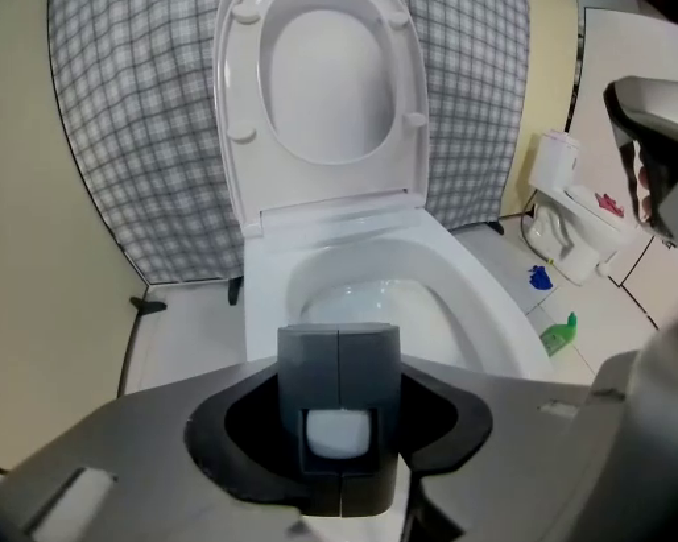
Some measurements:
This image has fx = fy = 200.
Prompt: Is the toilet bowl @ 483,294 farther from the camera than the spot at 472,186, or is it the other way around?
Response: the spot at 472,186

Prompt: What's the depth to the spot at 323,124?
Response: approx. 29.8 cm

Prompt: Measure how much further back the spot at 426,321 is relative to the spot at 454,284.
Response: approx. 7.2 cm

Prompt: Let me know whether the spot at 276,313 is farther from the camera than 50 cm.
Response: no

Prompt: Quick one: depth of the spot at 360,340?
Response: approx. 8.7 cm

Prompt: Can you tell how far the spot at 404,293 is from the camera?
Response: approx. 38.8 cm

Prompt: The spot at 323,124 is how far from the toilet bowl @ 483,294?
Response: approx. 37.6 cm

